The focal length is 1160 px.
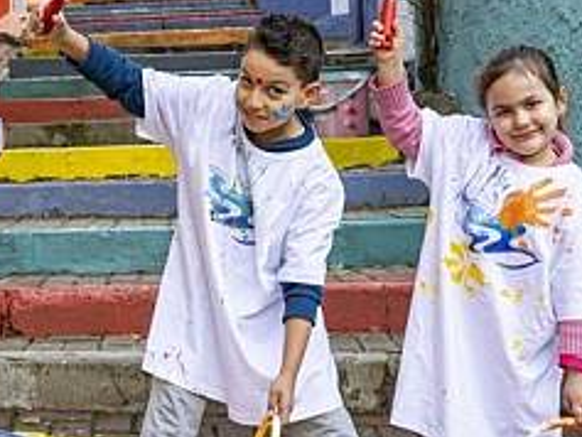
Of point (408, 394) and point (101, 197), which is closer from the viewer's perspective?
point (408, 394)

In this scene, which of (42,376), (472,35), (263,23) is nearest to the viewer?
(263,23)

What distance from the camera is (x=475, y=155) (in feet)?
10.2

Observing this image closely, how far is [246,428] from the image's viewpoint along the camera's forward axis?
3760 millimetres

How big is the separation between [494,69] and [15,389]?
1936 millimetres

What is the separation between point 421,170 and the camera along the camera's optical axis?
10.4ft

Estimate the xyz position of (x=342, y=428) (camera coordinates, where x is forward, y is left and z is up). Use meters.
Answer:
(3.04, -0.13, -0.55)

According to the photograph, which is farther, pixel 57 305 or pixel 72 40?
pixel 57 305

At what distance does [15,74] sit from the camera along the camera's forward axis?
318 inches

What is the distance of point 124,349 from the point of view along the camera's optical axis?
13.2 feet

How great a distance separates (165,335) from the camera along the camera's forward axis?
2.99 meters

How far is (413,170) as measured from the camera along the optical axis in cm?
321

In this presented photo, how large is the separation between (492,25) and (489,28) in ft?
0.17

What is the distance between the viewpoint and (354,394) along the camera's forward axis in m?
3.98

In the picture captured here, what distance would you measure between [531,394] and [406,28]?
5.80 m

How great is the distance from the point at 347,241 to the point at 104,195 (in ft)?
4.03

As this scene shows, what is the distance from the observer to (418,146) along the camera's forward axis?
124 inches

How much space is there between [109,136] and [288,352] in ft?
13.0

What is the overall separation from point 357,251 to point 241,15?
5973 millimetres

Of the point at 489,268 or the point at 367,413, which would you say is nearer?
the point at 489,268

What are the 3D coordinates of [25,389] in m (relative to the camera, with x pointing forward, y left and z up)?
(3.87, 0.91, -0.59)

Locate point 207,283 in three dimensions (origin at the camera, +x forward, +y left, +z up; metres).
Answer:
(2.98, 0.22, -0.17)

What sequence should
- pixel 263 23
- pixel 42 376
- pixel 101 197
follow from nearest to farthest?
pixel 263 23
pixel 42 376
pixel 101 197
